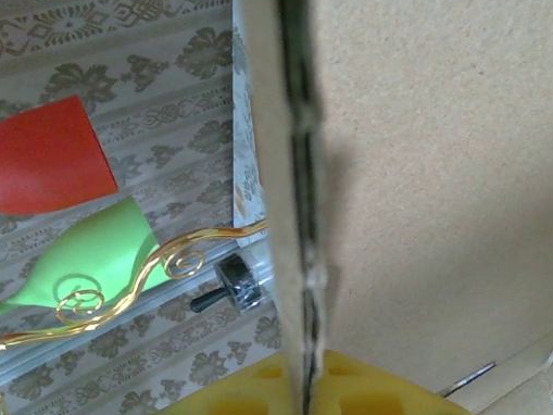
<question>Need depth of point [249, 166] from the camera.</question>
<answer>573 mm</answer>
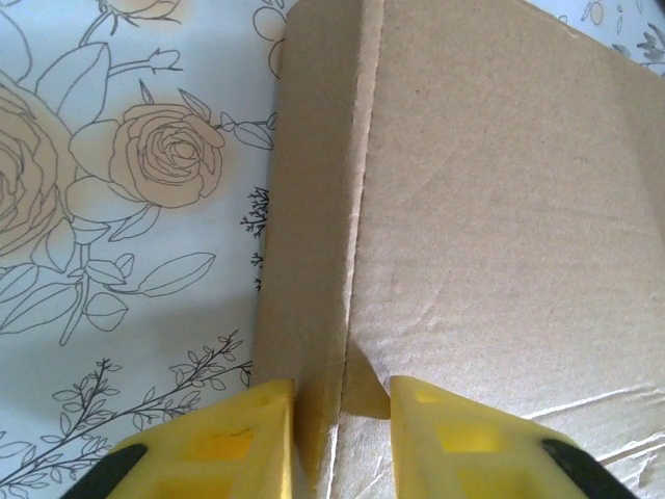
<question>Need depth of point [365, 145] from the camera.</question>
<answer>93 mm</answer>
